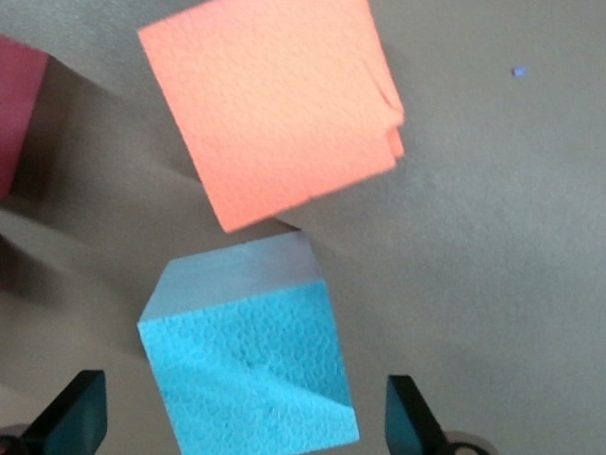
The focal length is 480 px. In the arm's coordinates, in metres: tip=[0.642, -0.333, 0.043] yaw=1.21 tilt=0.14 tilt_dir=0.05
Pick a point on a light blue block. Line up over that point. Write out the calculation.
Light blue block: at (250, 368)
Where the gripper would land: (246, 399)
Offset right in the picture: about 0.001 m
Offset up in the picture: about 0.019 m
Picture right, in the arm's axes = (cos(yaw), sin(yaw)) = (cos(1.21), sin(1.21)) = (0.353, 0.936)
Picture up, in the arm's axes = (-sin(yaw), cos(yaw)) = (-0.936, 0.353)
Move = offset right * picture right + offset up * picture up = 0.001 * (0.353, 0.936) + 0.019 * (-0.936, 0.353) = (-0.017, 0.008) m
Goal = tip + move = (0.642, -0.333) + (-0.017, 0.008) = (0.625, -0.325) m
Distance to move = sqrt((-0.017)^2 + 0.008^2) = 0.019 m
Lined up before the move (within 0.02 m)? 0.019 < 0.02, so yes
